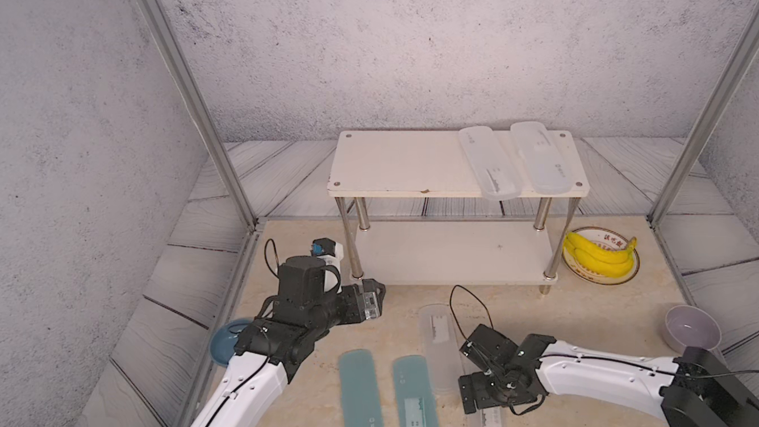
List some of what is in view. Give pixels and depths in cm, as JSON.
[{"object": "teal pencil case labelled", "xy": [416, 402], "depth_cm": 87.6}, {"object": "lilac bowl", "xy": [686, 317], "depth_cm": 94.9}, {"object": "patterned round plate", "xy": [605, 239], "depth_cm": 117.6}, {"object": "yellow banana bunch", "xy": [600, 260], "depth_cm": 106.2}]
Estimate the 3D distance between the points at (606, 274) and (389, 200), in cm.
61.5
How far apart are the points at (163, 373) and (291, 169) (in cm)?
56.7
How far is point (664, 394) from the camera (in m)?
0.472
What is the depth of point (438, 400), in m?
0.896
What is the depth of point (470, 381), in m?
0.804
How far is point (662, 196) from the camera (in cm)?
120.3
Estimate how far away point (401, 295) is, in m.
1.072
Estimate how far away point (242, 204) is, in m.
1.207
